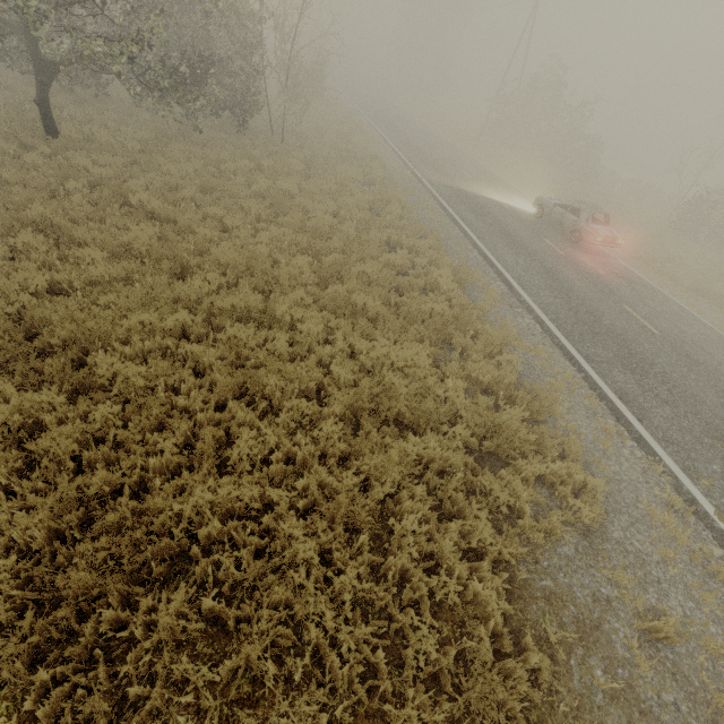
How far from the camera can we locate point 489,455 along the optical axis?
6.07m

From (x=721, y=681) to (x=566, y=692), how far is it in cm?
201

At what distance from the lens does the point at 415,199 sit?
16.3 metres

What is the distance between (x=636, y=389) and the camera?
812cm

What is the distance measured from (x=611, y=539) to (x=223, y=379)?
6242mm

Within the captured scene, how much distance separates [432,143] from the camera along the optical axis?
27891 mm

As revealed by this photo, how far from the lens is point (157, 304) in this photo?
21.9 feet

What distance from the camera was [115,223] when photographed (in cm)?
870

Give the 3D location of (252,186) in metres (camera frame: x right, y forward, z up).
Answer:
(-3.72, 12.32, 5.99)

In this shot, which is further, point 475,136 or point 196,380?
point 475,136

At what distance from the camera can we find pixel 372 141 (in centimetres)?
2397

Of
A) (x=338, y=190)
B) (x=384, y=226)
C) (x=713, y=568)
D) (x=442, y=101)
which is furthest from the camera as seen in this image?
(x=442, y=101)

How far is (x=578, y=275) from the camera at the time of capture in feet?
41.8

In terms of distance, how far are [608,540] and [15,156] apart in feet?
55.5

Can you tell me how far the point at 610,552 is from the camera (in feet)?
16.9

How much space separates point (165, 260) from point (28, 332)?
2639 mm

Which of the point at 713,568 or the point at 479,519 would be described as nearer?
the point at 479,519

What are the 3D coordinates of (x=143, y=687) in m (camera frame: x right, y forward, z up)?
(-1.90, 3.15, -2.83)

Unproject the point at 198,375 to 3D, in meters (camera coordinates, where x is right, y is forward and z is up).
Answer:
(-2.78, 6.15, -0.22)

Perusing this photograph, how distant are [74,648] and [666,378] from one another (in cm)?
1148

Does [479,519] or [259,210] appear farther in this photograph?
[259,210]

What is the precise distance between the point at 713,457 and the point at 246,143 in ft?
60.6

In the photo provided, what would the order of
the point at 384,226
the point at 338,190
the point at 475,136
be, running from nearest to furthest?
the point at 384,226, the point at 338,190, the point at 475,136
